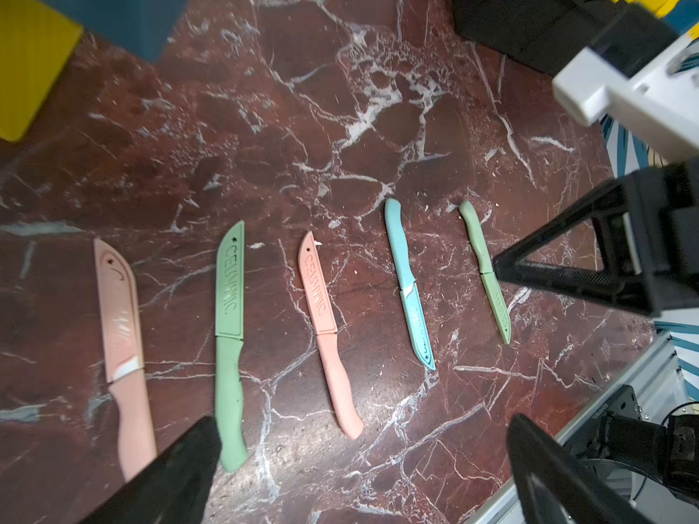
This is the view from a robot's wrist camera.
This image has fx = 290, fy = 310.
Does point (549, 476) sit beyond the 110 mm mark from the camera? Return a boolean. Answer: False
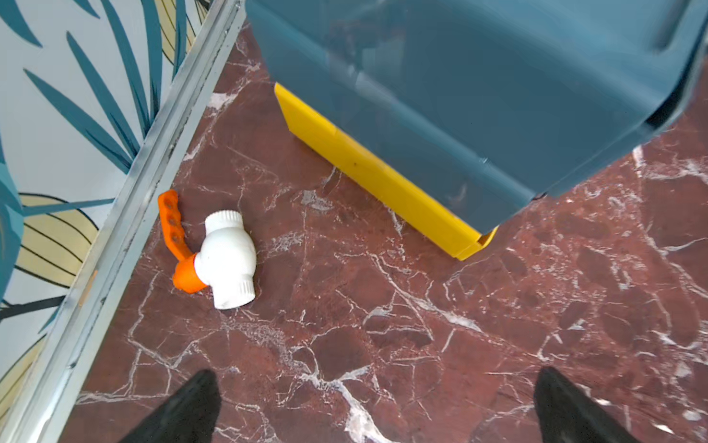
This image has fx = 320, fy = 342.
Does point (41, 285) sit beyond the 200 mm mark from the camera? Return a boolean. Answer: True
